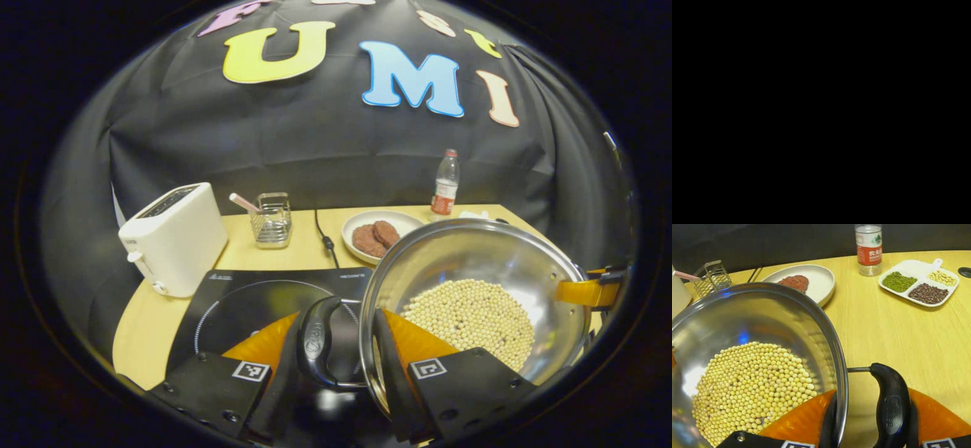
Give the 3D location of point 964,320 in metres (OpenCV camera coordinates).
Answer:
(0.256, -0.023, 0.298)

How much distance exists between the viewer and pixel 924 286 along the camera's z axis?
36.8 cm

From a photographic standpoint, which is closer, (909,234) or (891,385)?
(891,385)

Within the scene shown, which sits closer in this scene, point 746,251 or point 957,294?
point 957,294

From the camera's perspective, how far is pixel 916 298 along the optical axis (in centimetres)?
34.6

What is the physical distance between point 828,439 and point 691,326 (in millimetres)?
254

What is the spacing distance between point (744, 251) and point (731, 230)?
0.093 meters

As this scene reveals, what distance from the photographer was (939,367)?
0.259 m

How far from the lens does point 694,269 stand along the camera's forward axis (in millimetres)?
631

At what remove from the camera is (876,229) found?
0.361m

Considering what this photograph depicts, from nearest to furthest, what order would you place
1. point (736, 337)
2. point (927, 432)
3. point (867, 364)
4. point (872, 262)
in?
1. point (927, 432)
2. point (736, 337)
3. point (867, 364)
4. point (872, 262)

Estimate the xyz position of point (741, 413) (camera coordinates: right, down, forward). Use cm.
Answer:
(-9.1, 9.8, 19.4)

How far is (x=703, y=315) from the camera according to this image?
247mm

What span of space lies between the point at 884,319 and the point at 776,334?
204mm

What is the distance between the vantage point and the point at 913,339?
30.5 centimetres

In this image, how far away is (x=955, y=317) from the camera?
309 millimetres

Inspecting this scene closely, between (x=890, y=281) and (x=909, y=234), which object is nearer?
(x=890, y=281)

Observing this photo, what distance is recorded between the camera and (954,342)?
27.8 cm

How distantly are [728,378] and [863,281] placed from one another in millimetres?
367

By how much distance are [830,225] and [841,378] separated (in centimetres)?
50.8

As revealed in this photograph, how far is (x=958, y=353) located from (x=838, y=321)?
0.732 ft

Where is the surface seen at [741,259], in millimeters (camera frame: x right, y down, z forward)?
(-278, -268, 587)

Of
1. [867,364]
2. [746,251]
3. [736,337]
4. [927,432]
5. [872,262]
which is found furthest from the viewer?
[746,251]
